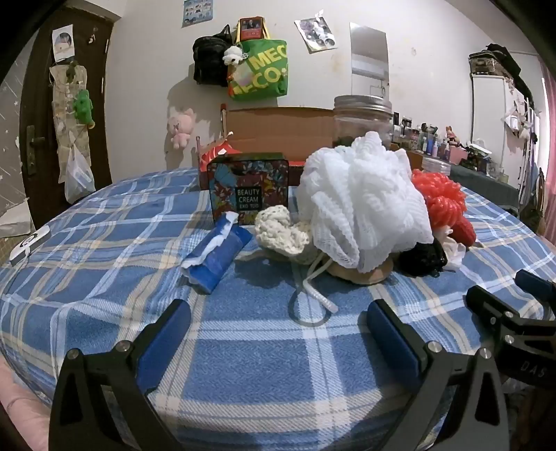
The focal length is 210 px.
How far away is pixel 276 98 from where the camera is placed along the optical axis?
42.95 inches

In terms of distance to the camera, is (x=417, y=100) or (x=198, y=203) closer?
(x=198, y=203)

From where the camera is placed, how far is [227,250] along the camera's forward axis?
14.5cm

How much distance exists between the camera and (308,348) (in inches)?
3.53

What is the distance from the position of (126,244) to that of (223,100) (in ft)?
4.125

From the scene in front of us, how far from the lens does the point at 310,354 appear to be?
3.43 inches

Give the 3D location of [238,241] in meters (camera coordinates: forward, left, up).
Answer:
(0.160, 0.030, 0.000)

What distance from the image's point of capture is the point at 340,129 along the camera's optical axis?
16.7 cm

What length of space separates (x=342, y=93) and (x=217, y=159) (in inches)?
52.87

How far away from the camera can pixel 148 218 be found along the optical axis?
21.6 centimetres

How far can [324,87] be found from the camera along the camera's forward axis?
3.485 feet

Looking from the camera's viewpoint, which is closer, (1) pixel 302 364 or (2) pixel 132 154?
(1) pixel 302 364

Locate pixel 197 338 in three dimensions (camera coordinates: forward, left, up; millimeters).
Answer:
(93, 40, -49)

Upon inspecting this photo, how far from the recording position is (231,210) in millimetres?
182

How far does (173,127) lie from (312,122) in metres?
1.014

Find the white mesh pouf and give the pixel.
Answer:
(362, 205)

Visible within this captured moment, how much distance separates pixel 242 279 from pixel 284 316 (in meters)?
0.040

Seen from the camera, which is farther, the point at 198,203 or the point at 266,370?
the point at 198,203
